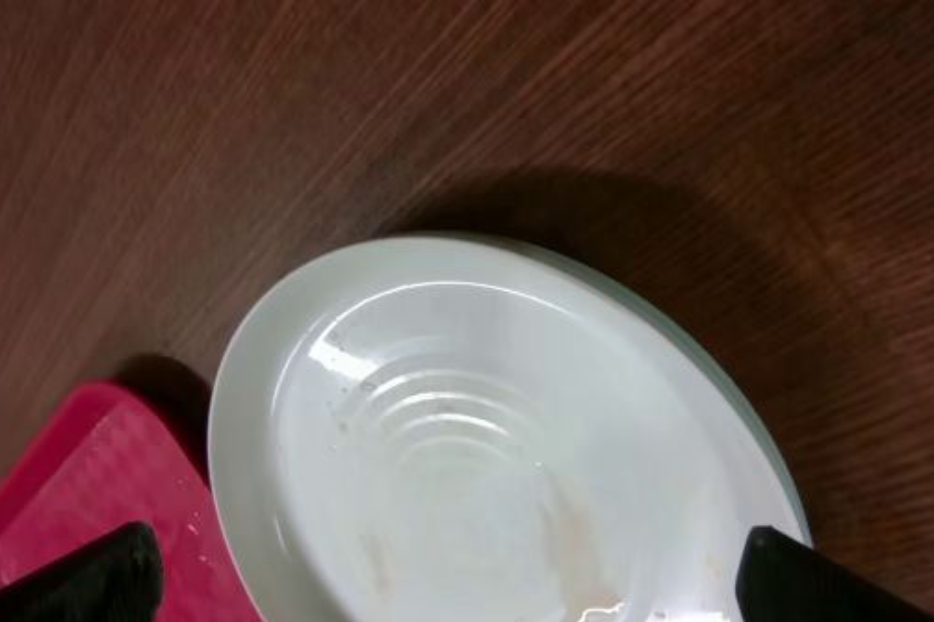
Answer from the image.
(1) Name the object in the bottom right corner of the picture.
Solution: a black gripper fingertip
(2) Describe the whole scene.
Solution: A shiny white oval dish, apparently stacked on another, sits on a dark brown wood-grain surface with a few faint brownish smears on it. A bright pinkish-red item that looks like a tray is partly visible beside it. Two black gripper fingertips reach in from the lower corners.
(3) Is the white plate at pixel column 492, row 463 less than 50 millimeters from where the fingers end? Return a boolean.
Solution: False
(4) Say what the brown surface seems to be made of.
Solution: wood or wood-look laminate
